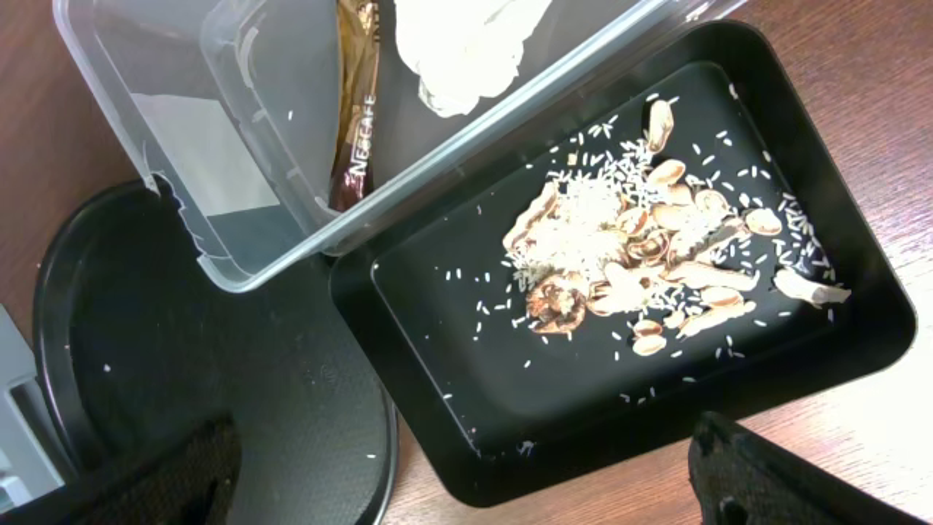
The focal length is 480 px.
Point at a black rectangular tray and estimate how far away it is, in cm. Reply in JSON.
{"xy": [529, 409], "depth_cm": 32.4}
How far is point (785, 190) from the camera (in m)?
0.254
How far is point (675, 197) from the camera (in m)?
0.270
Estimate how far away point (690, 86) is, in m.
0.259
